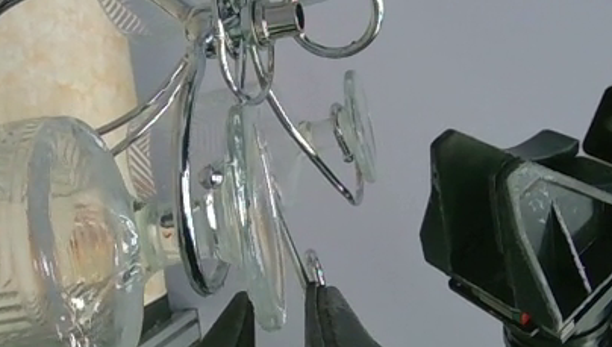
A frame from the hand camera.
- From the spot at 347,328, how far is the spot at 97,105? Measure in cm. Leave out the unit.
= 67.0
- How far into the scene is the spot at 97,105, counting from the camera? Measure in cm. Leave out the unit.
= 73.0
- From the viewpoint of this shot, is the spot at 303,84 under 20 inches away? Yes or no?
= No
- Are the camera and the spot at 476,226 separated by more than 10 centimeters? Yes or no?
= Yes
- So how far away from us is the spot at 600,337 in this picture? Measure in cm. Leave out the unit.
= 33.7
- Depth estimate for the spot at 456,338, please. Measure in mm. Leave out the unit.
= 822
